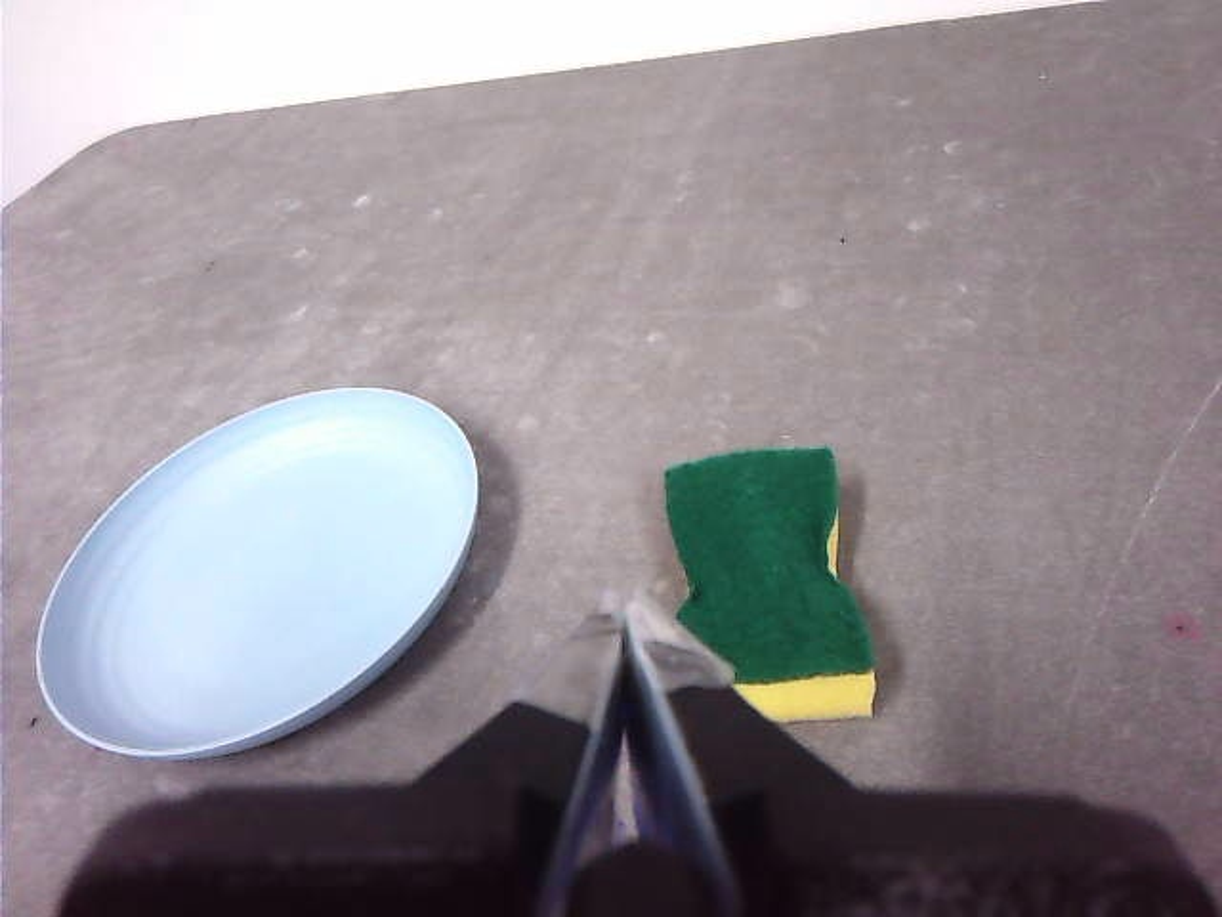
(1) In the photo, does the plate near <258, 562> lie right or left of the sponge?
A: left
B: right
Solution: A: left
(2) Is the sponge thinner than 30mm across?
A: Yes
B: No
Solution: B: No
